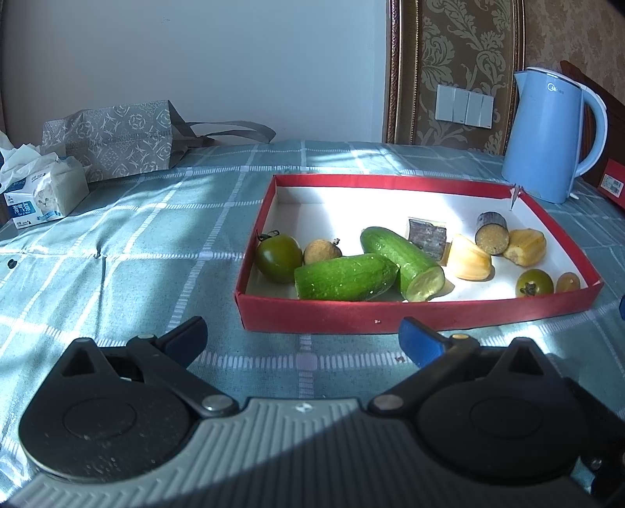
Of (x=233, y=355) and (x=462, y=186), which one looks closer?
(x=233, y=355)

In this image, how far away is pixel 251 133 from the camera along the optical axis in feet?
1.744

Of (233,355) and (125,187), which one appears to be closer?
(233,355)

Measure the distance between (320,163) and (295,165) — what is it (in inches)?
1.63

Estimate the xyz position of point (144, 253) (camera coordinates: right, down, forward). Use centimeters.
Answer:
(-15.2, 0.5, 25.1)

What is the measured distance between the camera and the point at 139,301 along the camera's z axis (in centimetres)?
19.9

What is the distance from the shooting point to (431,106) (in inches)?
23.02

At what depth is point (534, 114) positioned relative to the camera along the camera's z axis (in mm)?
341

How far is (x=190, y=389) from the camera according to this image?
0.066 meters

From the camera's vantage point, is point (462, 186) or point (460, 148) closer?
point (462, 186)

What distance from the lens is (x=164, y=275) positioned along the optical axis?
0.225 m

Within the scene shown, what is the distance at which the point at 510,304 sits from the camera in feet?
0.514

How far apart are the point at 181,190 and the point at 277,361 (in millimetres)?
299

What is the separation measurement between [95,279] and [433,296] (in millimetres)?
290

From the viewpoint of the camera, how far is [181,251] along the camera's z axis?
253mm

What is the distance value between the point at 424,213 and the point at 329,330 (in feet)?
0.634

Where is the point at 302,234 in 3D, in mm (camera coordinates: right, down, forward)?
(0, -13, 274)

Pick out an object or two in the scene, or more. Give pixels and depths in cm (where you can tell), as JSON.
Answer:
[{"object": "red box", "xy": [613, 184]}, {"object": "checked cloth", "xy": [137, 242], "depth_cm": 26.6}, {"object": "smaller green tomato", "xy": [534, 282], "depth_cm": 16.9}, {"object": "patterned grey bag", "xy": [113, 139], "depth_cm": 39.5}, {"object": "brown longan", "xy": [321, 251], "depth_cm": 20.8}, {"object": "red-walled tray", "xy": [391, 313], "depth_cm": 16.3}]
